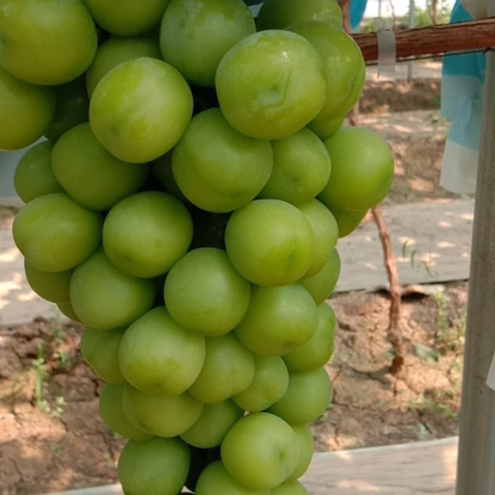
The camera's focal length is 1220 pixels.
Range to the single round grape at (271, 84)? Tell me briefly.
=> In camera coordinates, the single round grape at (271, 84) has a depth of 29.1 cm.
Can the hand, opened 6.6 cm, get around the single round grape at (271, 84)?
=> Yes.
